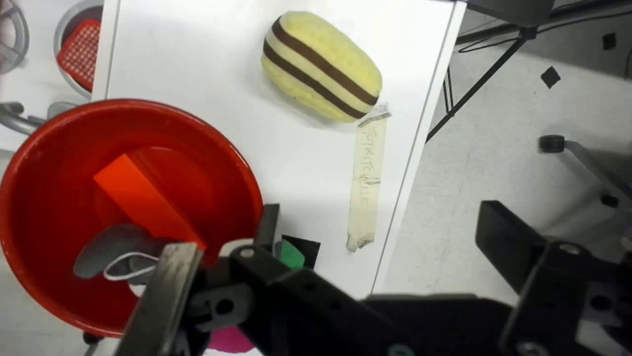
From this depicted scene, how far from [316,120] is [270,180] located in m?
0.061

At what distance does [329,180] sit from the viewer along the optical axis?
300 millimetres

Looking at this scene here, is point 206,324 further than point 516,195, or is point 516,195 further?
point 516,195

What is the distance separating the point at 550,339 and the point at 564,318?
0.011 metres

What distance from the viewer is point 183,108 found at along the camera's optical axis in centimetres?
27.2

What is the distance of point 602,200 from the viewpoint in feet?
4.435

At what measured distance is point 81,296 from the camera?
0.822 feet

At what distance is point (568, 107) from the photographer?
125.3cm

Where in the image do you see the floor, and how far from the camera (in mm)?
(459, 163), 1247 mm

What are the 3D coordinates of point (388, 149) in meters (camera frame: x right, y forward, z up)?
(0.061, 0.302, 0.023)

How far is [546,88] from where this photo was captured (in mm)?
1226

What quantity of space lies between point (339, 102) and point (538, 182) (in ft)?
4.317

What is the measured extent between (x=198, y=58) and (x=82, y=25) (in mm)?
477

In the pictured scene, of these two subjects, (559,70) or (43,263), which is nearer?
(43,263)

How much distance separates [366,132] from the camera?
296 mm

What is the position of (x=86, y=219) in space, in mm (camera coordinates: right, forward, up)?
(-167, 265, -31)

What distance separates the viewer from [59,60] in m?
0.594
